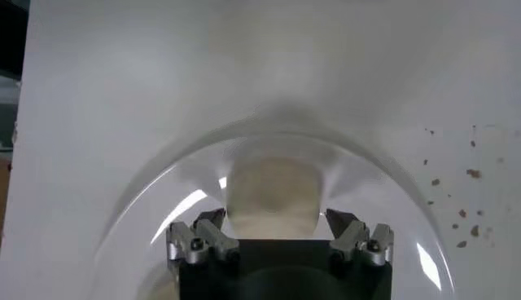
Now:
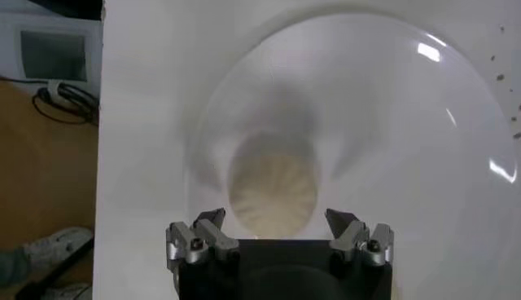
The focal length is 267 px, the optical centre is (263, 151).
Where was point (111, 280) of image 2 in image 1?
out of view
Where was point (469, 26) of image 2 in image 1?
[394, 129]
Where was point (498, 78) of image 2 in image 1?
[431, 182]
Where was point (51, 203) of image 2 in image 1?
hidden
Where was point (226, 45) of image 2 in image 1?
[140, 160]
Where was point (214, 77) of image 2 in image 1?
[126, 194]
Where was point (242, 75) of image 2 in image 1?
[150, 197]
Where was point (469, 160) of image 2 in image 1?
[408, 272]
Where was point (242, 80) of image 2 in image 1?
[149, 202]
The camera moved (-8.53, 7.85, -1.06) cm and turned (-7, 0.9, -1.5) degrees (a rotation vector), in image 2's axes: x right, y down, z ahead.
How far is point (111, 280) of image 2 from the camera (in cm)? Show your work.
Match in image 1: out of view, so can't triangulate
Estimated depth ≈ 26.2 cm
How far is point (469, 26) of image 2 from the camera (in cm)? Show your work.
Match in image 1: (394, 129)
Lens distortion: small
Without the rotation = (394, 129) rotated by (7, -0.9, 1.5) degrees = (392, 99)
Parallax in x = 392 − 469 = -77 px
Pixels from centre = 392 − 263 = 129 px
Depth = (focal length × move right − pixels from centre × move ahead) / parallax = (267 × (-8.53) − 129 × (-1.06)) / (-77) = (-2277.51 − (-136.74)) / (-77) = -2140.77 / (-77) = 27.8 cm
